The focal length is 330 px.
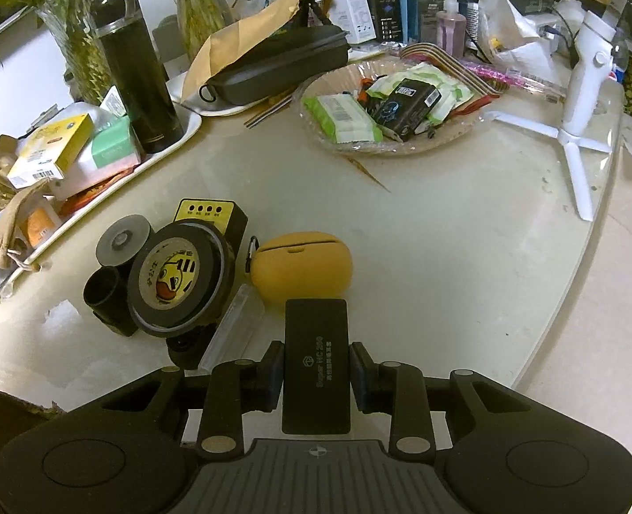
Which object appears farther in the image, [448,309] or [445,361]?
[448,309]

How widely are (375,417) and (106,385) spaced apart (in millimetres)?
212

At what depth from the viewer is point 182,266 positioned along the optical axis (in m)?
0.235

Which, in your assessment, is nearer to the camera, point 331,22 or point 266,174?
point 266,174

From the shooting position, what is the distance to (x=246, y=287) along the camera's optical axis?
0.218 m

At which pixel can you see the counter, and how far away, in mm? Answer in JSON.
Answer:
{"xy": [432, 247], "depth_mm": 264}

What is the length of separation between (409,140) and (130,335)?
1.094 feet

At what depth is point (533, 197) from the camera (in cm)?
28.5

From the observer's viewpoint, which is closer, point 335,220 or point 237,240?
point 237,240

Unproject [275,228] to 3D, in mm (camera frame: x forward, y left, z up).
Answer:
(297, 36, 25)

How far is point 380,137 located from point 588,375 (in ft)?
1.003

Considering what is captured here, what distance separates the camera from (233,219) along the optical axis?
244mm

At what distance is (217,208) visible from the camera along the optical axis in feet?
0.811

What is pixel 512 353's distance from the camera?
0.657 feet

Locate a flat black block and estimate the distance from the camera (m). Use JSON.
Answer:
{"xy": [316, 368], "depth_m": 0.134}

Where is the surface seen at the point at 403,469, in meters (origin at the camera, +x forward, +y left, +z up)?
(0.048, -0.015, -0.037)

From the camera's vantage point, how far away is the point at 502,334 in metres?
0.210

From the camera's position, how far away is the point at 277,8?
1.204ft

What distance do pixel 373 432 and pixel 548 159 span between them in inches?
14.44
